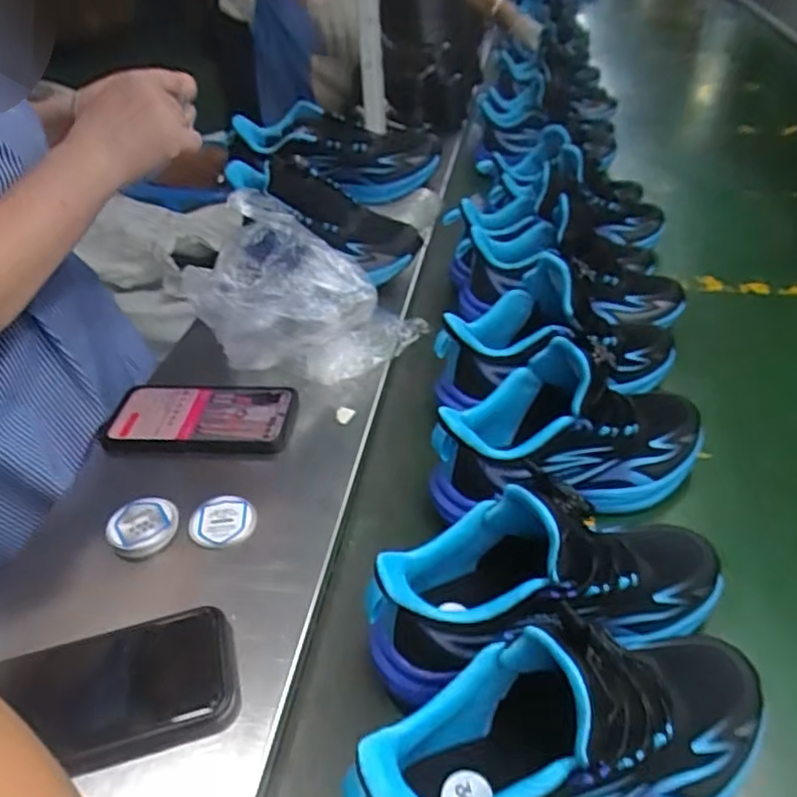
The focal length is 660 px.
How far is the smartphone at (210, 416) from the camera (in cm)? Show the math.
Opposite edges: (109, 420), (294, 422)
Physical span across the view ~ 16.6 cm
Span in the image = sqrt((294 - 109)**2 + (422 - 420)**2) = 185 px
Distance = focal length * physical span / span in the image = 660 * 16.6 / 185 = 59.2 cm
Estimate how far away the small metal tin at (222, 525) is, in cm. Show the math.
Opposite edges: (189, 521), (257, 521)
Physical span across the view ~ 5.2 cm
Span in the image = 257 - 189 = 68 px
Distance = focal length * physical span / span in the image = 660 * 5.2 / 68 = 50.5 cm
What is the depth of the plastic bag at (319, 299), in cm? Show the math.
Opposite edges: (230, 196), (416, 341)
Physical span across the view ~ 23.3 cm
Span in the image = sqrt((416 - 230)**2 + (341 - 196)**2) = 236 px
Distance = focal length * physical span / span in the image = 660 * 23.3 / 236 = 65.2 cm
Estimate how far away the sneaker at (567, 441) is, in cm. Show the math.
Opposite edges: (432, 433), (701, 419)
Physical span across the view ~ 20.6 cm
Span in the image = sqrt((701 - 432)**2 + (433 - 419)**2) = 269 px
Distance = focal length * physical span / span in the image = 660 * 20.6 / 269 = 50.5 cm
